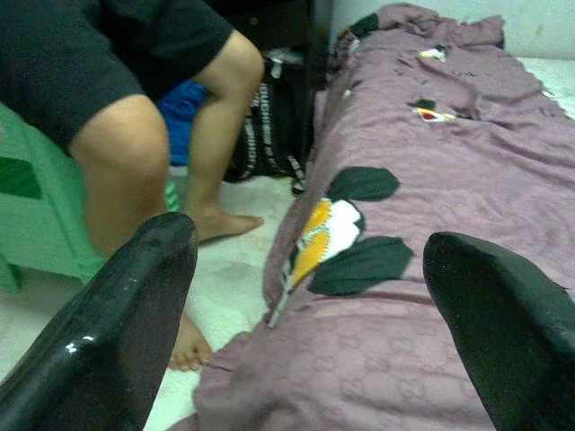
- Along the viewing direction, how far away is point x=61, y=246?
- 72.1 centimetres.
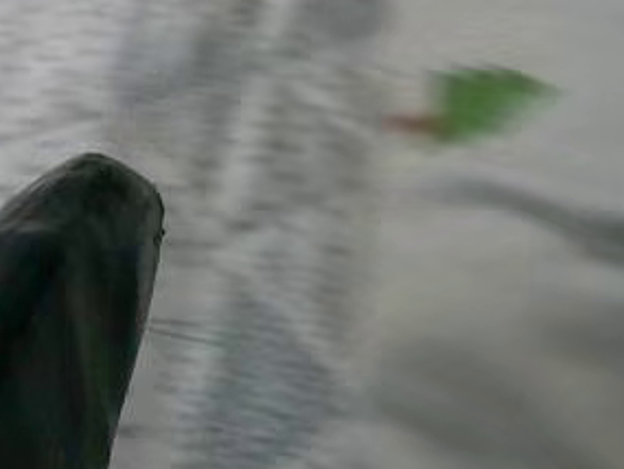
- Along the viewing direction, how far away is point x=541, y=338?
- 25.2 centimetres.
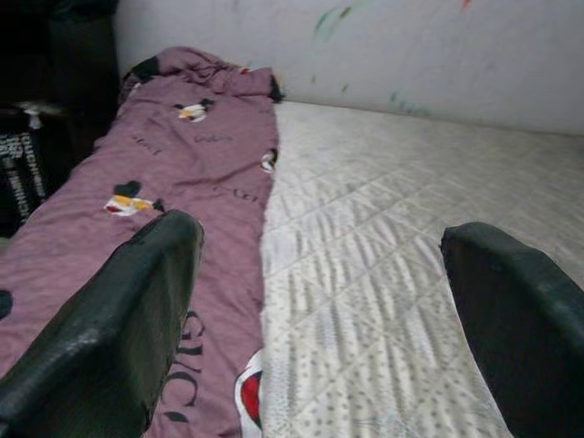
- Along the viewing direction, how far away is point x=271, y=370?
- 49.8 centimetres.
